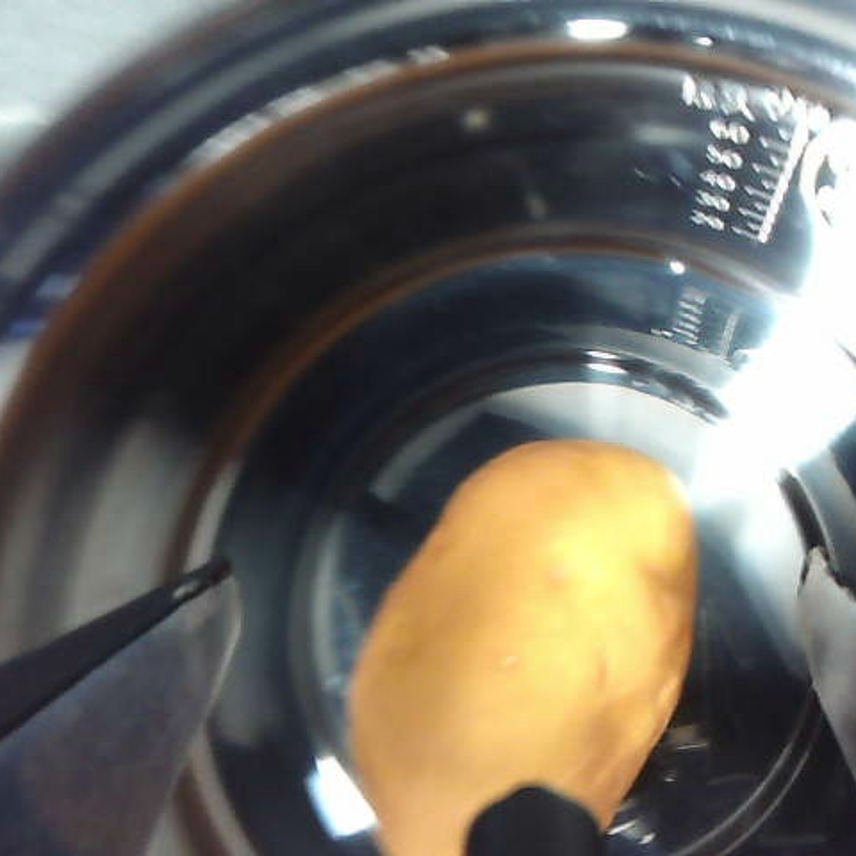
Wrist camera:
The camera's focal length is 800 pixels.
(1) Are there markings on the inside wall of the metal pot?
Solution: Yes, there are.
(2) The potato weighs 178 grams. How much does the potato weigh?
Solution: The potato weighs 178 grams.
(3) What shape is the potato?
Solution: The potato is a rounded, elongated oval.
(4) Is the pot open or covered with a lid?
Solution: The pot is open, with no lid on it.
